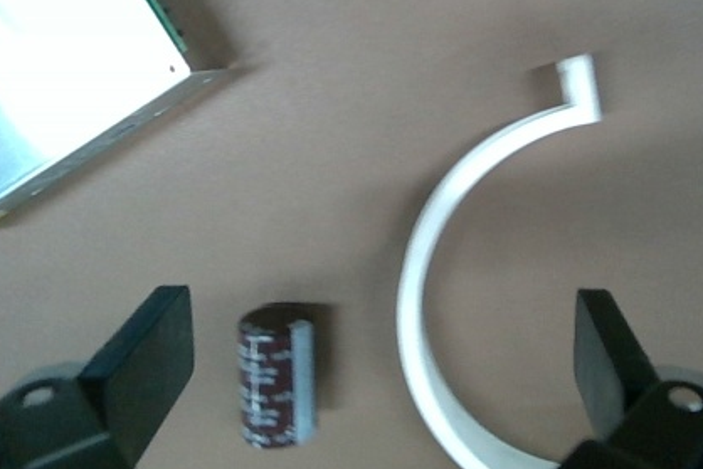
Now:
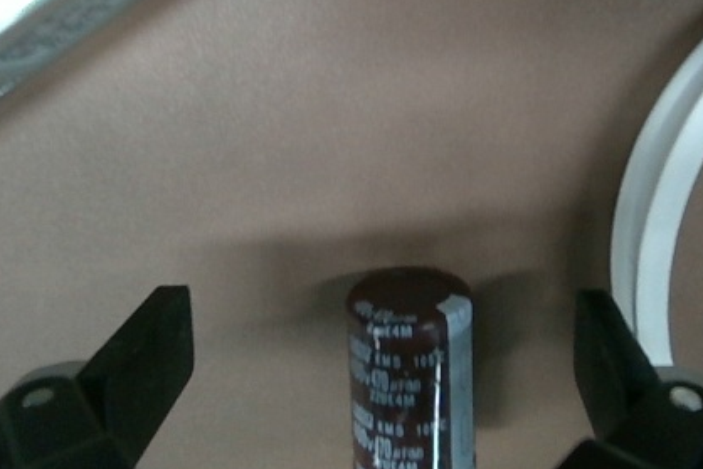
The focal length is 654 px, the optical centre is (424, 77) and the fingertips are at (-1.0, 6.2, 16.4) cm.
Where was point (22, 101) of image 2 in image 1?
[48, 197]
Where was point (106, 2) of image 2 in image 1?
[104, 144]
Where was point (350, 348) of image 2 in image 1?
[237, 350]
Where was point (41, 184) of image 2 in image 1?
[55, 249]
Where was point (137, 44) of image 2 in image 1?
[120, 165]
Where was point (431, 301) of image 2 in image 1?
[284, 322]
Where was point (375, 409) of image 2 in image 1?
[251, 386]
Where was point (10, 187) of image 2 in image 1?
[36, 251]
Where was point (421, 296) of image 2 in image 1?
[278, 319]
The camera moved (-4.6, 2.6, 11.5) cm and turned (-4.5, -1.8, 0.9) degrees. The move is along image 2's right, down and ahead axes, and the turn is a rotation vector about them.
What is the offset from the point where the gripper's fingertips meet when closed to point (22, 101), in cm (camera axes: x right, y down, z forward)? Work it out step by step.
Same point in image 1: (48, 197)
Lens distortion: small
Corrected for the turn = (48, 197) rotated by (4.5, 1.8, -0.9) degrees = (80, 149)
Parallax in x = 80 - 22 = 58 px
Pixels from centre = 80 - 424 = -344 px
Depth = (focal length · move right - pixels from centre · move ahead) / parallax = (654 · (-4.6) - (-344) · 11.5) / 58 = (-3008.4 - (-3956)) / 58 = 947.6 / 58 = 16.3 cm
Right of the camera = (x - centre x) · depth / focal length = (22 - 424) · 16.3 / 654 = -10.0 cm
Down from the camera = (y - centre y) · depth / focal length = (101 - 77) · 16.3 / 654 = 0.6 cm
From the fingertips = (right, down, depth) - fingertips = (-10.0, 0.6, 16.3) - (-1.0, 6.2, 16.4) = (-9.0, -5.6, -0.1) cm
Between the fingers? no
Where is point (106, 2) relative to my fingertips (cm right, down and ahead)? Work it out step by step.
Same point in image 1: (104, 144)
Lens distortion: small
Corrected for the turn = (104, 144) rotated by (4.5, 1.8, -0.9) degrees = (131, 97)
Parallax in y = 97 - 2 = 95 px
Pixels from centre = 97 - 77 = 20 px
Depth = (focal length · move down - pixels from centre · move ahead) / parallax = (654 · 2.6 - 20 · 11.5) / 95 = (1700.4 - 230) / 95 = 1470.4 / 95 = 15.5 cm
Right of the camera = (x - centre x) · depth / focal length = (106 - 424) · 15.5 / 654 = -7.5 cm
Down from the camera = (y - centre y) · depth / focal length = (2 - 77) · 15.5 / 654 = -1.8 cm
From the fingertips = (right, down, depth) - fingertips = (-7.5, -1.8, 15.5) - (-1.0, 6.2, 16.4) = (-6.5, -8.0, -0.9) cm
Between the fingers? no
